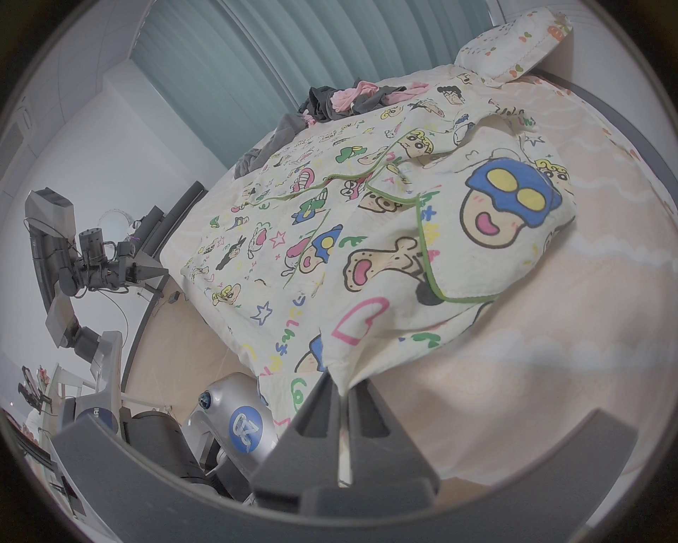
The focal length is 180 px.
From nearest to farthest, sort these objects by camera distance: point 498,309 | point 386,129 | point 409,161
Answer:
point 498,309 < point 409,161 < point 386,129

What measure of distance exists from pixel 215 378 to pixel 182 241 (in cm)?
65.4

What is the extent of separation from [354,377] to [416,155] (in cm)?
19.5

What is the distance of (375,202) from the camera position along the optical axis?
13.5 cm

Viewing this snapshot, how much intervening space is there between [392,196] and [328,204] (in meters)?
0.076

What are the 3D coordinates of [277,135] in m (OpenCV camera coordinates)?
(-0.214, -0.474, 0.527)

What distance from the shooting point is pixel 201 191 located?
2034mm

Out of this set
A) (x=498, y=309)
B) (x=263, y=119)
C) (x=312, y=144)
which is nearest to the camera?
(x=498, y=309)

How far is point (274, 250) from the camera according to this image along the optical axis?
0.193 meters

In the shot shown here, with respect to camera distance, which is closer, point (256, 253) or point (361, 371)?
point (361, 371)

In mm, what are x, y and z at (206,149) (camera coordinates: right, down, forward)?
(-1842, -1711, 1906)

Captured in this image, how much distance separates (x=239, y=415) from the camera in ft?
0.945

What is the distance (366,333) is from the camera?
9.1 centimetres

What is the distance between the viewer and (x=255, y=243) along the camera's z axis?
8.69 inches

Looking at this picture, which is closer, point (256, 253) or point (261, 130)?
point (256, 253)

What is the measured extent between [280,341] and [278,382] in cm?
3.1

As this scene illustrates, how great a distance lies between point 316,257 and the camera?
151 mm

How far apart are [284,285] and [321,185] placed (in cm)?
14.1

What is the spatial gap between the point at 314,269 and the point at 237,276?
11.8 centimetres

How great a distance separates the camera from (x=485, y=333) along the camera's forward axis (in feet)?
0.240

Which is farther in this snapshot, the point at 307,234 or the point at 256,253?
the point at 256,253

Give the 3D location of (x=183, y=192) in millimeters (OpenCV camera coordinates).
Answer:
(-2103, -1079, 1884)

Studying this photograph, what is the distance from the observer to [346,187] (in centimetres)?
19.4
